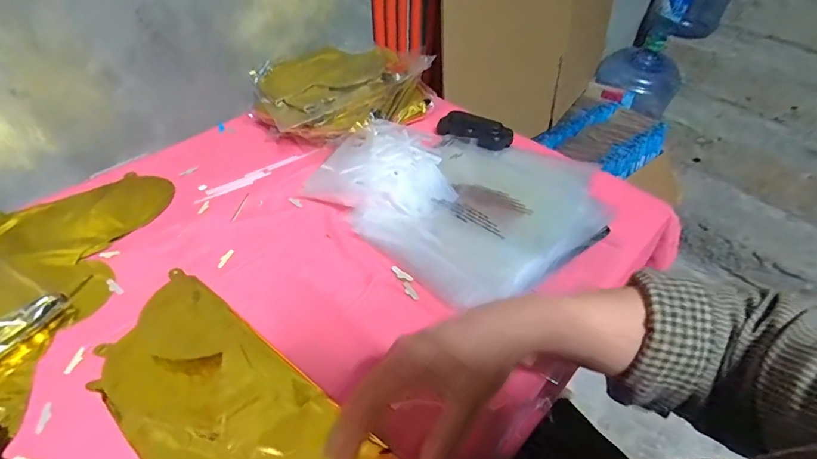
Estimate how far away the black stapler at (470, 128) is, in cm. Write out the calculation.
Endpoints: (439, 119), (512, 141)
True span ≈ 10.8 cm
Span in the image = √((512 − 439)² + (141 − 119)²) = 76 px
Focal length ≈ 430 px
Depth = focal length × true span / span in the image = 430 × 10.8 / 76 = 61.1 cm
